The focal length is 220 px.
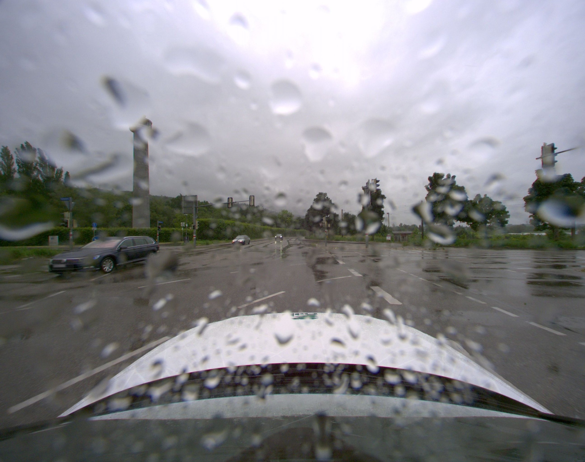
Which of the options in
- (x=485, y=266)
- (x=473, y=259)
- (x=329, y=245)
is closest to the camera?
(x=485, y=266)

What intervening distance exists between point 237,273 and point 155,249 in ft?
21.1

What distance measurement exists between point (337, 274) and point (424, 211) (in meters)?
26.8

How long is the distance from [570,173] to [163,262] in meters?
40.7

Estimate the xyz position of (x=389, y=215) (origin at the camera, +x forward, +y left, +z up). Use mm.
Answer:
(33291, -14121, 2099)

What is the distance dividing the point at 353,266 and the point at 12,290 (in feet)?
36.7

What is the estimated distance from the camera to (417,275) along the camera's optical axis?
756 cm

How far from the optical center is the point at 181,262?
38.9ft

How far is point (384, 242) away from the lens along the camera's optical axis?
31732 mm

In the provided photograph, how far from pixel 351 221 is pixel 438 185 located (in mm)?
50043

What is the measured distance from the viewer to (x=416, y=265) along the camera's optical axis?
9.71m

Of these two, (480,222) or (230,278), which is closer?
(230,278)

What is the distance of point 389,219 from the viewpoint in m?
33.3

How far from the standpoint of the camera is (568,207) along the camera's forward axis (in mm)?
23853

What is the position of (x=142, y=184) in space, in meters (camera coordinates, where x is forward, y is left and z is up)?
(74.42, 52.46, 15.31)

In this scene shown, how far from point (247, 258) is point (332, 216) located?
3292 centimetres

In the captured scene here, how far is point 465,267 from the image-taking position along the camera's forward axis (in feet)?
30.3

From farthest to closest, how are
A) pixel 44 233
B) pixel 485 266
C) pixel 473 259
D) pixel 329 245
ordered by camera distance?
pixel 44 233 → pixel 329 245 → pixel 473 259 → pixel 485 266

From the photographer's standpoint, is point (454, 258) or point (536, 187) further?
point (536, 187)

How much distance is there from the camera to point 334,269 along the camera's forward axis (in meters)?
8.97

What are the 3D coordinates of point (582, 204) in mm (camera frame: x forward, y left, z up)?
(24032, -31379, 2755)

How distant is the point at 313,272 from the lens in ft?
26.8

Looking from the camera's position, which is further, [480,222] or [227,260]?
[480,222]
